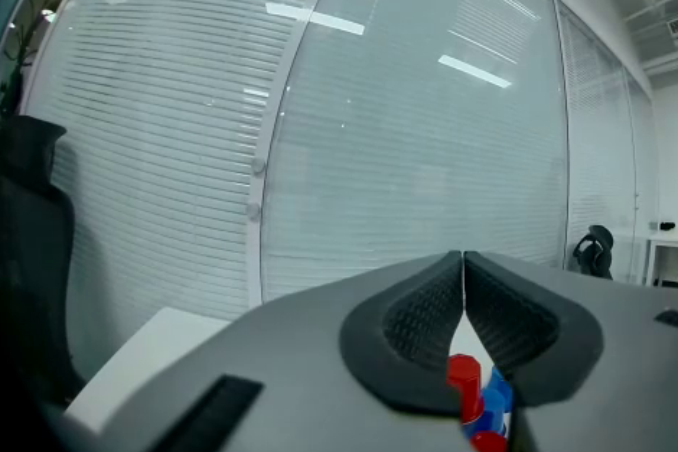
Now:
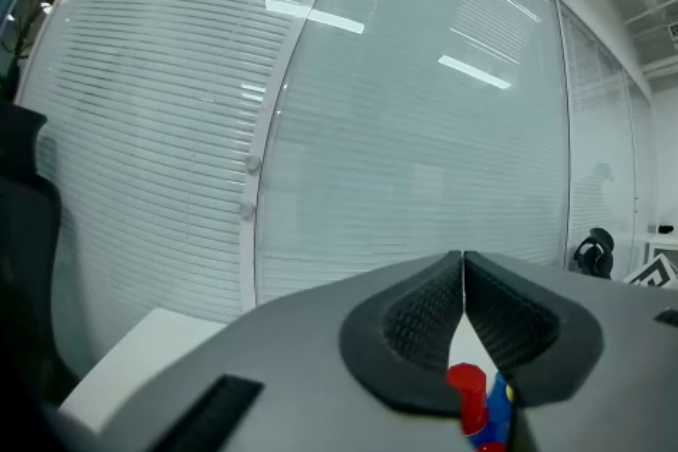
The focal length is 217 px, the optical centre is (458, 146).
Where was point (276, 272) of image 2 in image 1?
[282, 270]
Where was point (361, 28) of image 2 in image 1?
[361, 29]
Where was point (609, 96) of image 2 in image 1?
[608, 93]
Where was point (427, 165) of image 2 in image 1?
[428, 164]
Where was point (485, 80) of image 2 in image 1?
[485, 79]
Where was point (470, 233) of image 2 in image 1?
[473, 231]
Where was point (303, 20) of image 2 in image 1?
[305, 23]
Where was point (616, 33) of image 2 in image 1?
[615, 31]
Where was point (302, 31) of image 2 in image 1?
[303, 34]
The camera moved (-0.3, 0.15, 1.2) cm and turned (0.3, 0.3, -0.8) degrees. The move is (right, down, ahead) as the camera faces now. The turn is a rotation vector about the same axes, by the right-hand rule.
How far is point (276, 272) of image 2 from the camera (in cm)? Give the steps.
In image 1: (282, 270)
Lens distortion: too large to triangulate
Depth by eye ≈ 35.2 cm
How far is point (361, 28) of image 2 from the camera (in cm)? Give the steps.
In image 1: (361, 29)
Lens distortion: too large to triangulate
Depth by eye ≈ 52.2 cm
